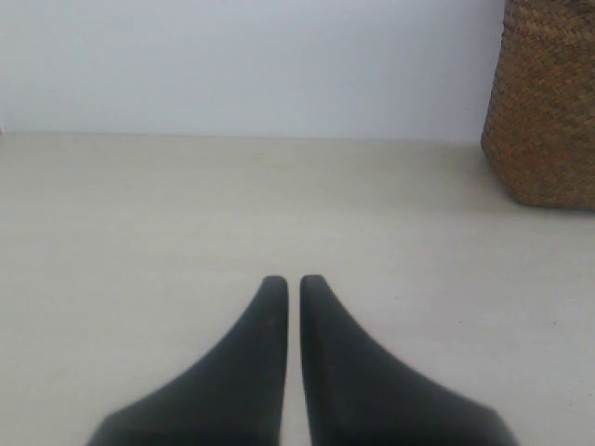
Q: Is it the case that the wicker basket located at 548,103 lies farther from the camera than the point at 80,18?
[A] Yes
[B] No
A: [B] No
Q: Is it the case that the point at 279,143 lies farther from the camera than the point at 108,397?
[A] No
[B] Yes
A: [B] Yes
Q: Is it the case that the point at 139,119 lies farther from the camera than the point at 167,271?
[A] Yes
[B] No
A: [A] Yes
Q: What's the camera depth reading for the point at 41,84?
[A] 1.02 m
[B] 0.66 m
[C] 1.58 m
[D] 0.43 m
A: [B] 0.66 m
